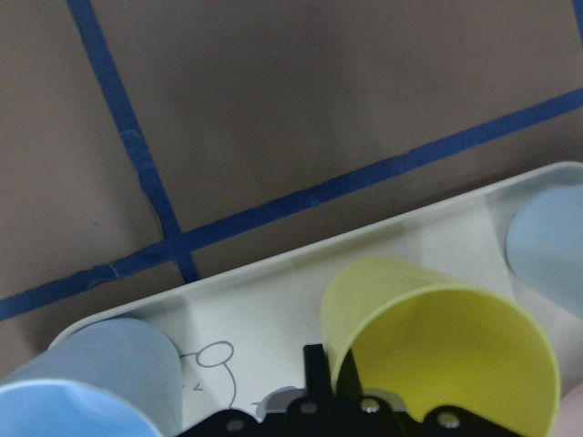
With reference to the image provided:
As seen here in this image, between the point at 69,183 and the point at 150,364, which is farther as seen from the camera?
the point at 69,183

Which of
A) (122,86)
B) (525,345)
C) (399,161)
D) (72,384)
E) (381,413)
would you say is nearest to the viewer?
(381,413)

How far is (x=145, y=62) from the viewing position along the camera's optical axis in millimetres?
195

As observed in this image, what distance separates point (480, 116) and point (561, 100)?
4.8 cm

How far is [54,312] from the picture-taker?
0.663 feet

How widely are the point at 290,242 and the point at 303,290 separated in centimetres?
2.6

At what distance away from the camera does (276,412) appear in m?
0.12

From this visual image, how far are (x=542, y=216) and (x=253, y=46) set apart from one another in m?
0.16

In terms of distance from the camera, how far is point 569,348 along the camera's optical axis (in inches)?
9.41

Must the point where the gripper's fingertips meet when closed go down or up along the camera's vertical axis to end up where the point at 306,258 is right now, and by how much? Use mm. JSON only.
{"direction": "up", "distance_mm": 38}

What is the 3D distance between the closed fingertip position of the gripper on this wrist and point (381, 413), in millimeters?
52

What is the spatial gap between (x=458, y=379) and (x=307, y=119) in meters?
0.14

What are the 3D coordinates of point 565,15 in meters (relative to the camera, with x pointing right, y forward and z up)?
(0.143, 0.221, 0.108)

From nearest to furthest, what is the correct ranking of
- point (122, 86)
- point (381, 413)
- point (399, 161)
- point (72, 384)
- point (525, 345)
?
point (381, 413), point (72, 384), point (525, 345), point (122, 86), point (399, 161)

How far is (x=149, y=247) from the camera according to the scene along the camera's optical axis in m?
0.20

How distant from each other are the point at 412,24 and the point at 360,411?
183 mm

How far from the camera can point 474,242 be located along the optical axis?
222 mm

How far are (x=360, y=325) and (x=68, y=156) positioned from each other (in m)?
0.15

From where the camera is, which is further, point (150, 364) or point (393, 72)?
point (393, 72)

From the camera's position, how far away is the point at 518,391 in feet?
0.52

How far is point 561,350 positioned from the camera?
23.9cm

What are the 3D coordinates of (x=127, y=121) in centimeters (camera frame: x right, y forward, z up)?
(-7.7, 19.7, 4.6)

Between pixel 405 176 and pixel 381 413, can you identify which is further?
pixel 405 176

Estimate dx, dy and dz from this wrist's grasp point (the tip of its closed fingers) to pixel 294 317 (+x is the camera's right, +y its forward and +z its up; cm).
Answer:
(-1.2, 5.6, 0.8)

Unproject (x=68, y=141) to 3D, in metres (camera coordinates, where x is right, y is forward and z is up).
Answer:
(-0.104, 0.194, 0.036)

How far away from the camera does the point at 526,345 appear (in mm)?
156

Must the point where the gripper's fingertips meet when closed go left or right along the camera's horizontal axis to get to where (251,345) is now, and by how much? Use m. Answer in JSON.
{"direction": "left", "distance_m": 0.034}
